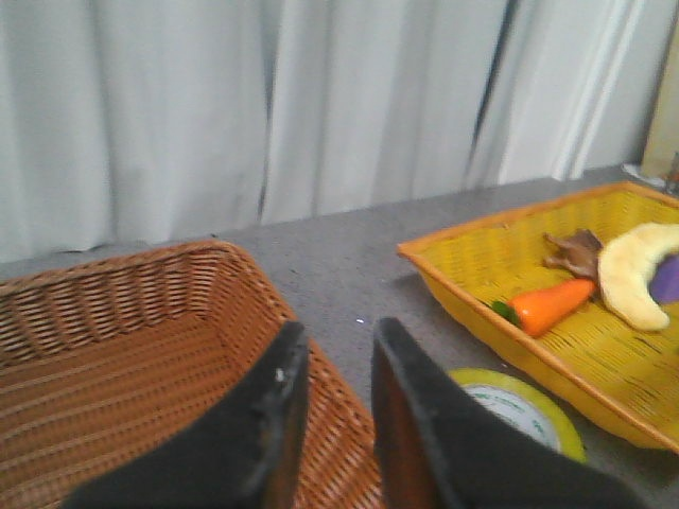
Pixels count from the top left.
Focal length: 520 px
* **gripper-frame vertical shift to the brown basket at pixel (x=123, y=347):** down by 0.16 meters
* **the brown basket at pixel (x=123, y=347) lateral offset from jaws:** left by 0.17 meters
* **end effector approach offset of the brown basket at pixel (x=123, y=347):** 0.27 meters
